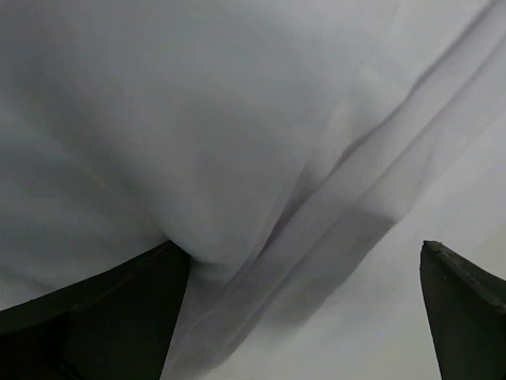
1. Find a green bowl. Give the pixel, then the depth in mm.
no green bowl in view
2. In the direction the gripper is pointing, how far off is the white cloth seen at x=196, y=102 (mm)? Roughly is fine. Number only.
18
